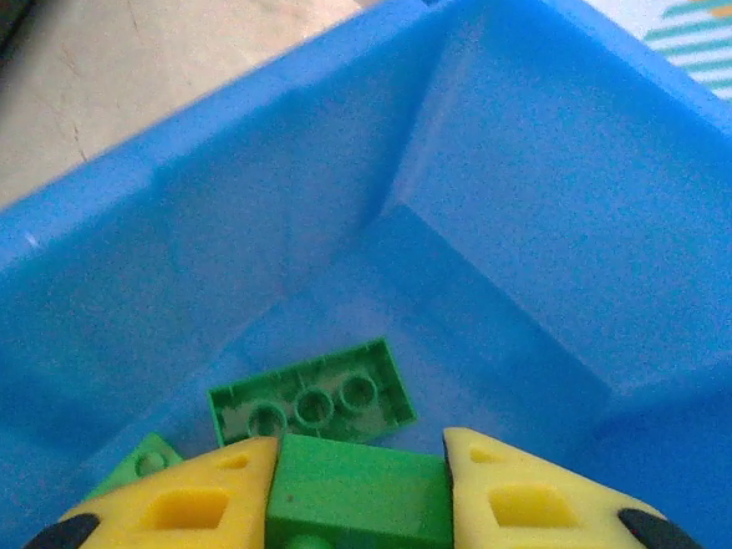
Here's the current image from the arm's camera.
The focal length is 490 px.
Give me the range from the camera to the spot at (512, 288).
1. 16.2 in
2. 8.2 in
2. 8.2 in
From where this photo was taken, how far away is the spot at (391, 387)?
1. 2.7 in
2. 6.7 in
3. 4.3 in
2. 6.7 in
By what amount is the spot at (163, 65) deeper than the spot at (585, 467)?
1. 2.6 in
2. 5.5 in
1. 2.6 in
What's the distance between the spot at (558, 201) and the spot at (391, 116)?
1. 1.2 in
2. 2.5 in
2. 2.5 in
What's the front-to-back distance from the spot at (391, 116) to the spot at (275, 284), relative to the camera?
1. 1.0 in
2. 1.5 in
1. 1.0 in
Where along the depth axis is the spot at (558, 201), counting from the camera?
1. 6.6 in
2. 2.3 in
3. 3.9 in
1. 6.6 in
